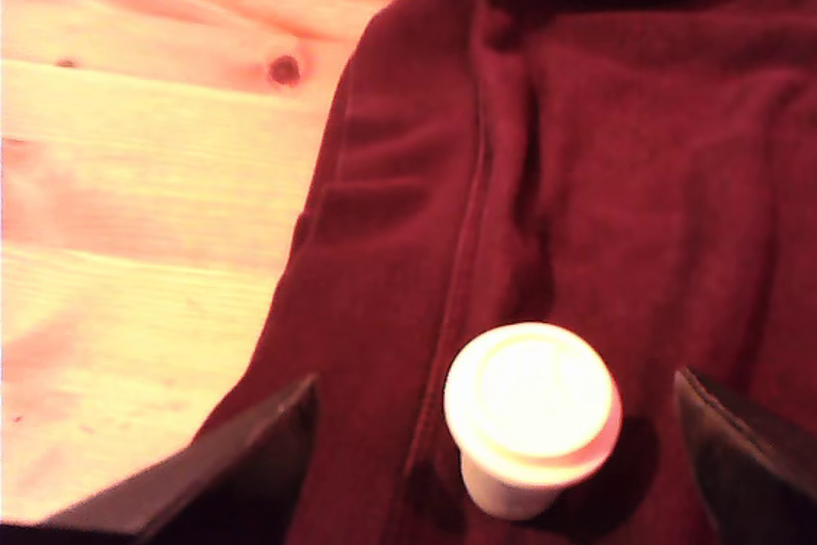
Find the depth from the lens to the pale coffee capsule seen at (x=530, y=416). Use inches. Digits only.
5.2

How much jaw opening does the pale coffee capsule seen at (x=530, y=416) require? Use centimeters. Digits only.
3.5

